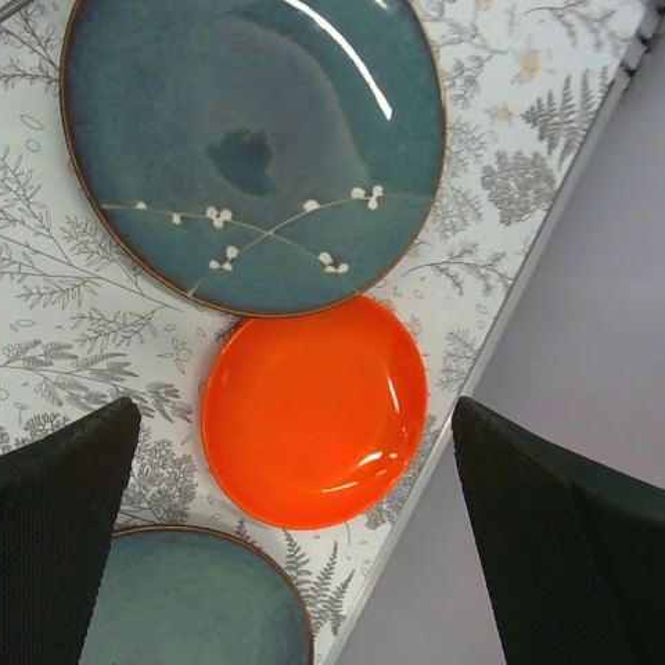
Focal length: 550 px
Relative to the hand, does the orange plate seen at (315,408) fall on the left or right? right
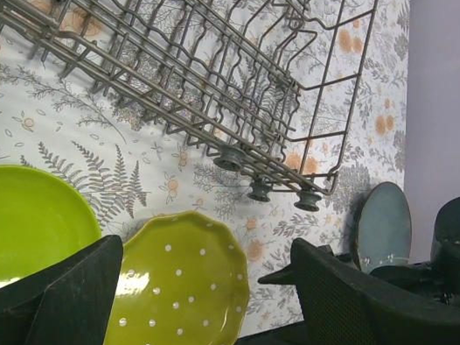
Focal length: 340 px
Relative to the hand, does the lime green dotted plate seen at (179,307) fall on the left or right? left
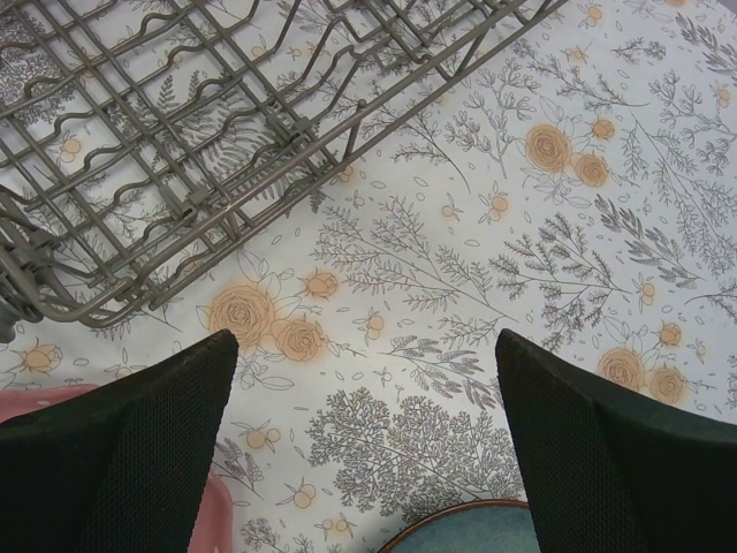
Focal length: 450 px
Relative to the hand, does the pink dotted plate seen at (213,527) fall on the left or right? left
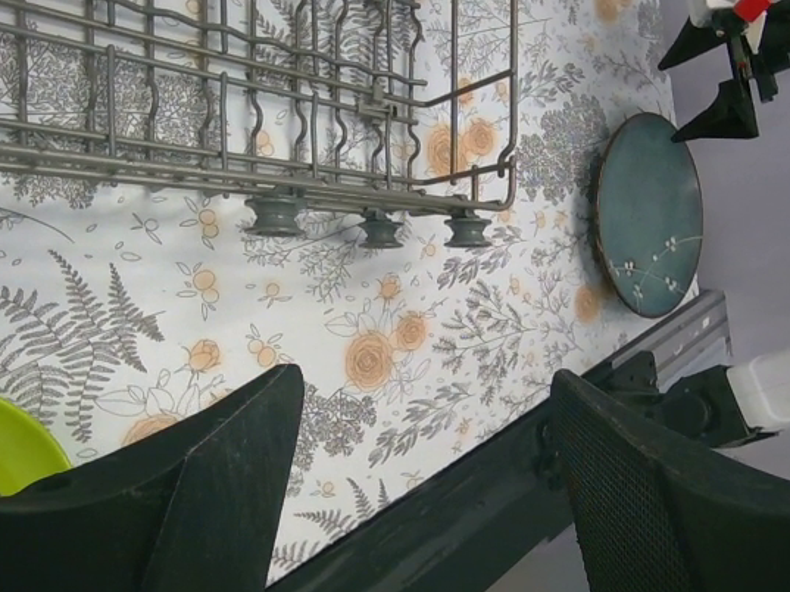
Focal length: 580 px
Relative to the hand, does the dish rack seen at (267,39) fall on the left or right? left
